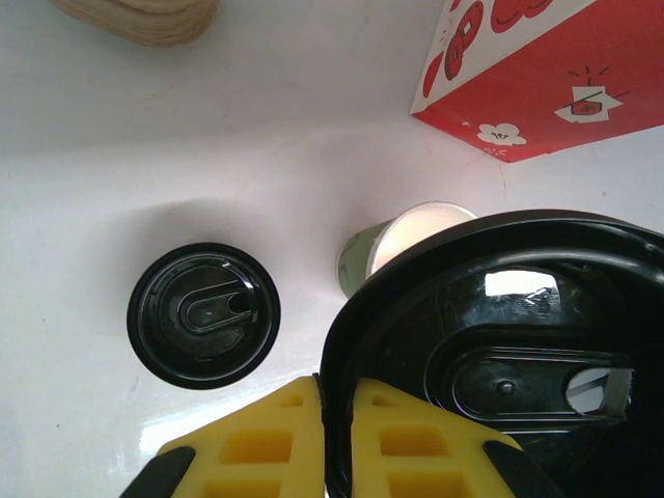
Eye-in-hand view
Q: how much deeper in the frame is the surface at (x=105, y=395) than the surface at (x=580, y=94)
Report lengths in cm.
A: 4.4
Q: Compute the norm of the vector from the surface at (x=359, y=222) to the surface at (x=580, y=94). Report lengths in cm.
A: 17.3
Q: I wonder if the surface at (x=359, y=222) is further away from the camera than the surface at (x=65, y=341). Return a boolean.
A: true
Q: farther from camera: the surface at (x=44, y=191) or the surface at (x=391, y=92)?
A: surface at (x=391, y=92)
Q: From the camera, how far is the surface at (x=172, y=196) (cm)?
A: 29.5
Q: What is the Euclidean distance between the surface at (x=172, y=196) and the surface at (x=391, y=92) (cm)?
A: 19.7
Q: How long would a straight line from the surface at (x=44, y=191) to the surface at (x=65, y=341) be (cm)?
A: 10.3
